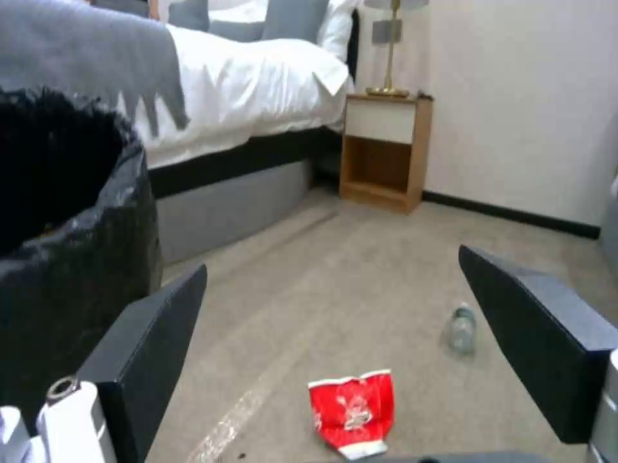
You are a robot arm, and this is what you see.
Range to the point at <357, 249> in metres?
about 1.2 meters
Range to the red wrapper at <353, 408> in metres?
about 0.5 meters
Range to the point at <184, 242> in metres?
about 1.0 meters
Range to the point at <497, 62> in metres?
about 1.6 meters
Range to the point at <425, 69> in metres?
about 1.8 meters
